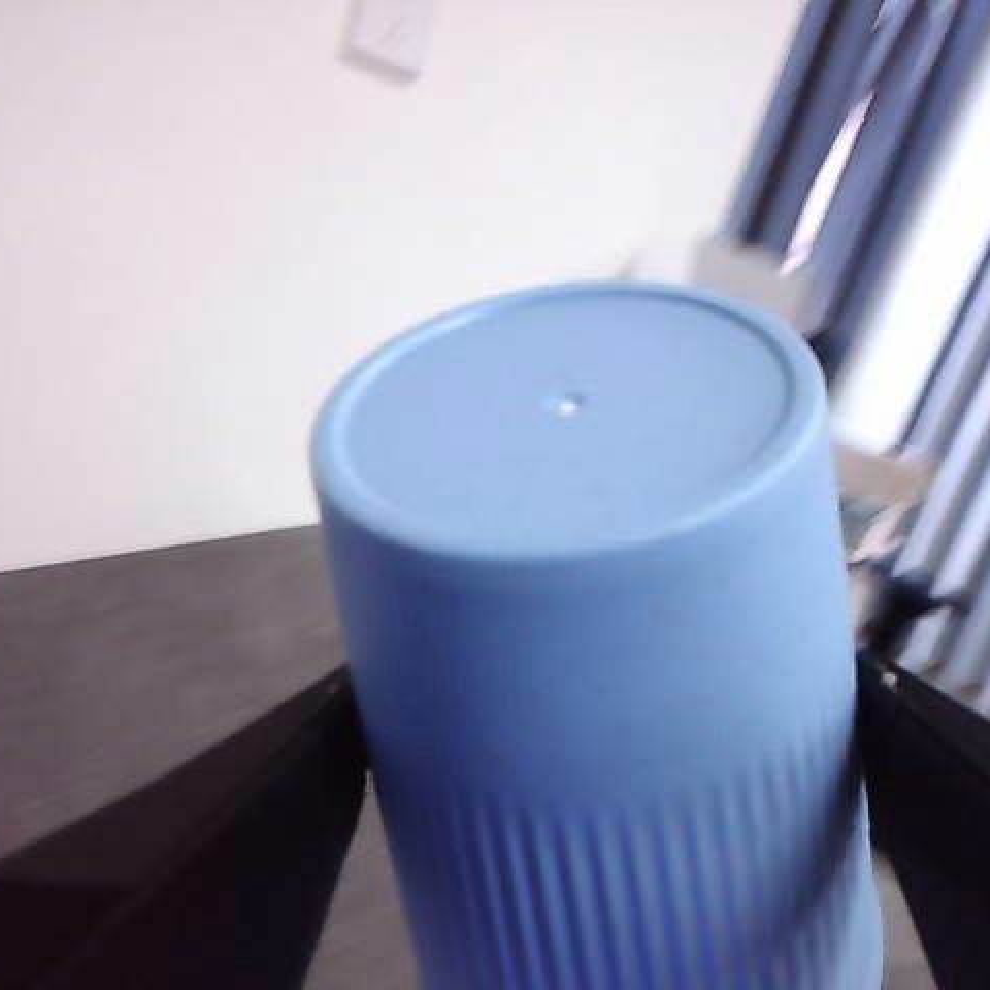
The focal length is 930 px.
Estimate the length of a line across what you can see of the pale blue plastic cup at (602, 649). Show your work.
Real size ≈ 5.6 cm
Edge pixels: (351, 679), (851, 621)
Size in the image = √((851 − 351)² + (679 − 621)²) = 503 px
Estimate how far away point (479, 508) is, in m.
0.087
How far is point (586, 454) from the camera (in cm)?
9.1
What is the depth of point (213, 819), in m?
0.087
